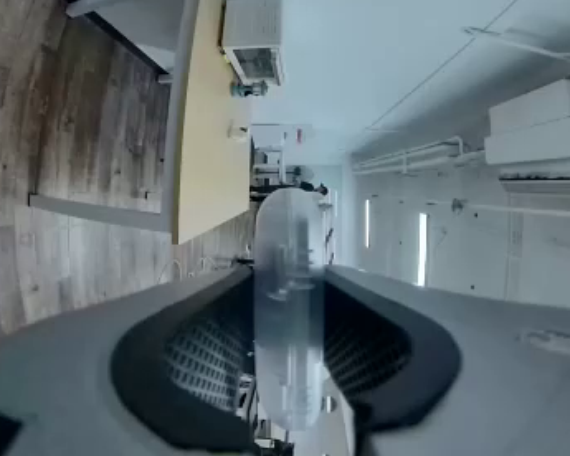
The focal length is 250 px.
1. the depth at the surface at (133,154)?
Close to 145 centimeters.
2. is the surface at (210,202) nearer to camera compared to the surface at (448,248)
yes
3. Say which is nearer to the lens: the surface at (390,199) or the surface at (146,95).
Should be the surface at (146,95).
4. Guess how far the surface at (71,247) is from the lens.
Somewhere near 108 centimeters.
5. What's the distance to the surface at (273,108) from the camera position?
Roughly 249 centimeters.
